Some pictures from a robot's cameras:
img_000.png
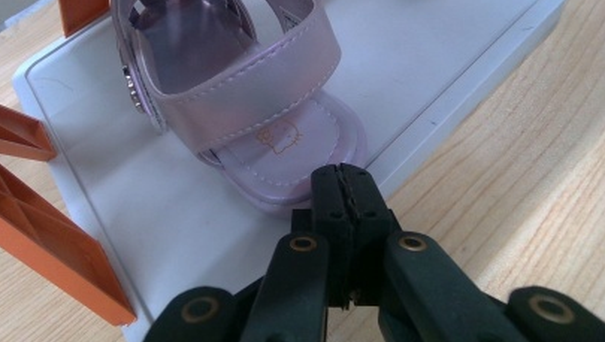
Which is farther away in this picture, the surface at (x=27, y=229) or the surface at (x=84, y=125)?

The surface at (x=84, y=125).

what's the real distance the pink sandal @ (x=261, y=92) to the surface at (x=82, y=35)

About 9 inches.

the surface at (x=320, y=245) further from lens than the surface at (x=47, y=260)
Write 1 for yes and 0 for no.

0

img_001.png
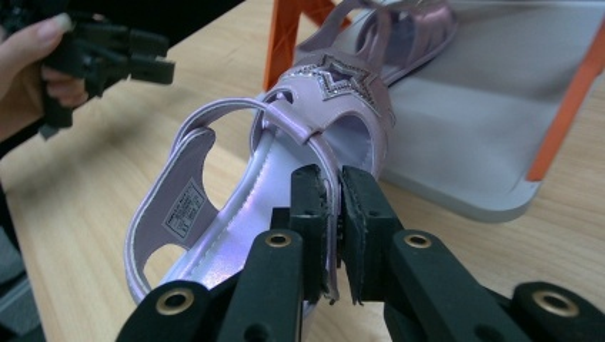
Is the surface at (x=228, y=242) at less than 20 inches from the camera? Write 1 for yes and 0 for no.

1

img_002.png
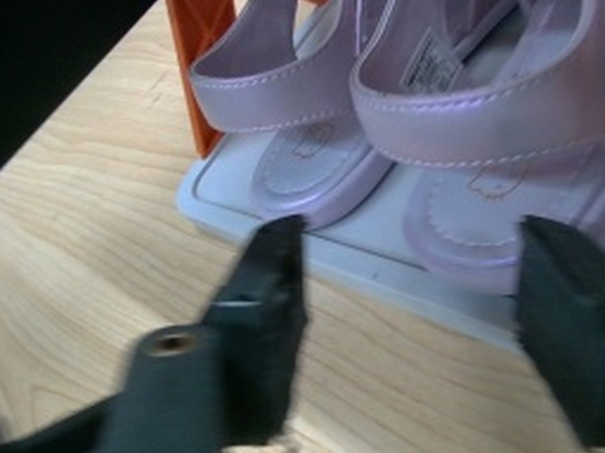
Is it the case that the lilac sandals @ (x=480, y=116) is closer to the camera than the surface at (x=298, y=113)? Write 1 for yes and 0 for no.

1

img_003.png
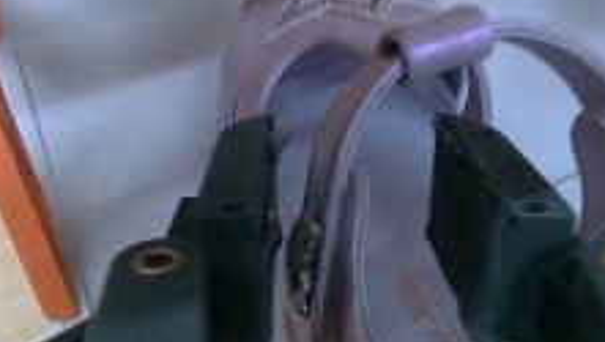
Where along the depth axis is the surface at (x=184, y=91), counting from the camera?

About 8 inches.

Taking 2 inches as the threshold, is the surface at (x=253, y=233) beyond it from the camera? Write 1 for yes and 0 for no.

1

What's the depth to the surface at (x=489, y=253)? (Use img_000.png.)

About 4 inches.

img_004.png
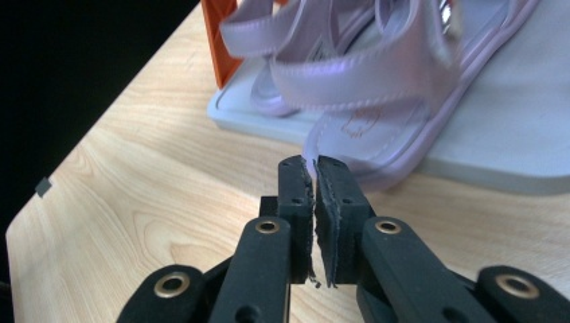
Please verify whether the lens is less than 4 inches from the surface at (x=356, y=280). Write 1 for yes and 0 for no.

1

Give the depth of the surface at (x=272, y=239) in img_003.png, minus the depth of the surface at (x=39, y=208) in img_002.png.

-11 inches.

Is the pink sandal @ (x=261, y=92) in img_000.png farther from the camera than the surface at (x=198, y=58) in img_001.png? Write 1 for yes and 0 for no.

0

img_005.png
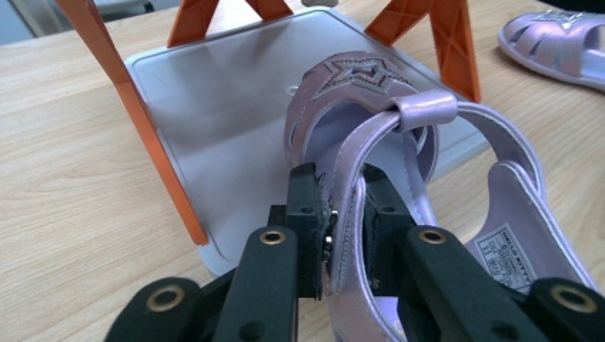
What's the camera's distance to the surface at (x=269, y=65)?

About 12 inches.

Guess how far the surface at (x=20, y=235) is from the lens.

About 7 inches.

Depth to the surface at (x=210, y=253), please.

About 7 inches.

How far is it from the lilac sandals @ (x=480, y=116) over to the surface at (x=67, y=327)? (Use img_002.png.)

About 9 inches.

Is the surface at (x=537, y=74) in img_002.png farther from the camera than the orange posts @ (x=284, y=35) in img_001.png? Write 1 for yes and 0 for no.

0

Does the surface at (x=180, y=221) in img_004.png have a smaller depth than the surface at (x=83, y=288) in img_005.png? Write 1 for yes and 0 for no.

0

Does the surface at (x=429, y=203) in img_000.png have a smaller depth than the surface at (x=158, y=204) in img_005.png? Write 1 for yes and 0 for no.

1

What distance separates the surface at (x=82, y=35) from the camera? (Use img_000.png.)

About 9 inches.

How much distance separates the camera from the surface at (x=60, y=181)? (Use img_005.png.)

About 8 inches.

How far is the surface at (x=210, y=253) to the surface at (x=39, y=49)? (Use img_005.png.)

About 13 inches.

